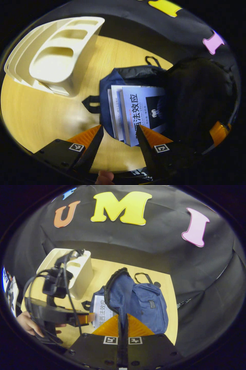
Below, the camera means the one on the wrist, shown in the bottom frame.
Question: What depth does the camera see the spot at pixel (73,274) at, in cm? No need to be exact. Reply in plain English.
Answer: From the viewpoint of this photo, the spot at pixel (73,274) is 34 cm away.

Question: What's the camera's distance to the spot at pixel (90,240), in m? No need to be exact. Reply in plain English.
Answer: From the lens, the spot at pixel (90,240) is about 0.52 m away.

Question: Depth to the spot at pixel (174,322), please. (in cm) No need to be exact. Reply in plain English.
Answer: In this image, the depth of the spot at pixel (174,322) is roughly 36 cm.

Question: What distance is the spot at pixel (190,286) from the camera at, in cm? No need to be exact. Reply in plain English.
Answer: The spot at pixel (190,286) has a depth from the camera of 56 cm.

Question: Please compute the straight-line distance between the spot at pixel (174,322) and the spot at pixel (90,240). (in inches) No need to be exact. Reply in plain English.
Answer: The distance of the spot at pixel (174,322) from the spot at pixel (90,240) is about 32 in.

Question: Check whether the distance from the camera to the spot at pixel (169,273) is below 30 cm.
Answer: no

